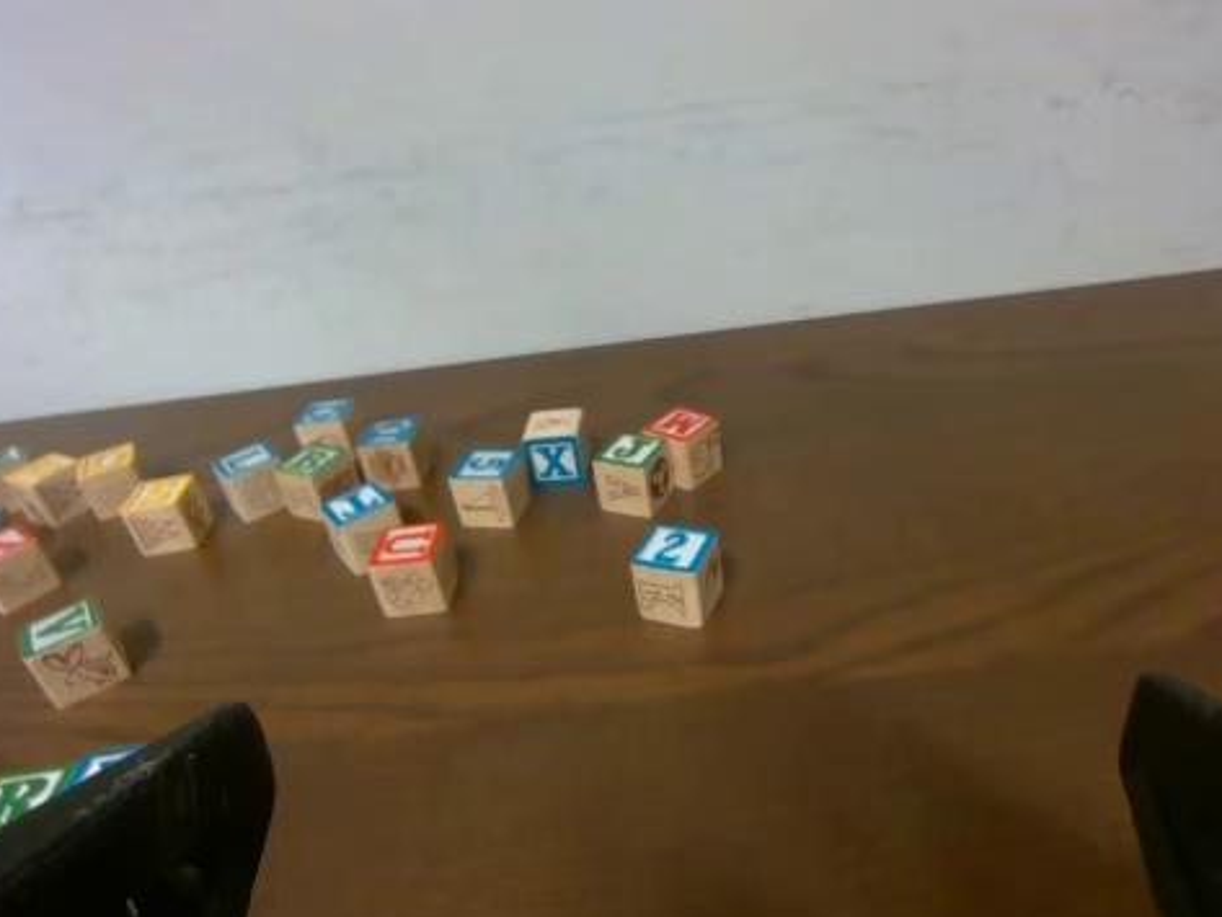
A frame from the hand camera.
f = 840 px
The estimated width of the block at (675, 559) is 3.7 cm.
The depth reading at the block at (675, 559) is 34.4 cm.
